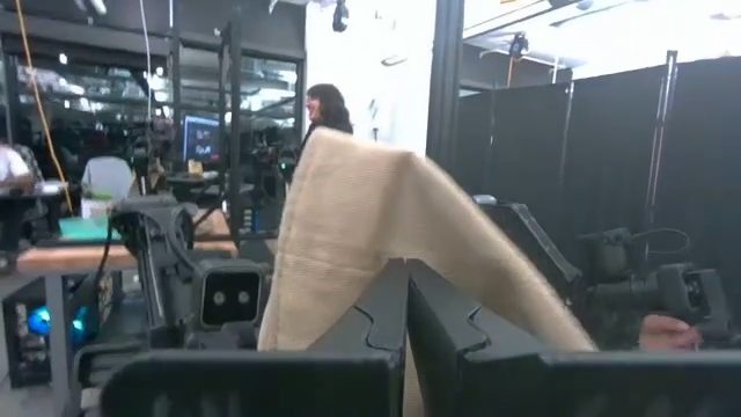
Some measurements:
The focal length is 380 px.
Tell me how much farther the gripper must advance to line up with the fabric near [376, 206]. Use a full sentence.
=> The approach-axis offset between the TCP and the fabric near [376, 206] is 1.6 centimetres.
How far does the fabric near [376, 206] sit to either side of the jaws? Use a full sentence.
=> The arm's lateral step to align the jaws with the fabric near [376, 206] is 0.9 centimetres to the left.
How far is the fabric near [376, 206] from the tool's pointing line, up or down, in the wrist camera image? Use a full sentence.
=> In gripper coordinates, the vertical delta from the gripper's pointing axis to the fabric near [376, 206] is 1.6 centimetres up.
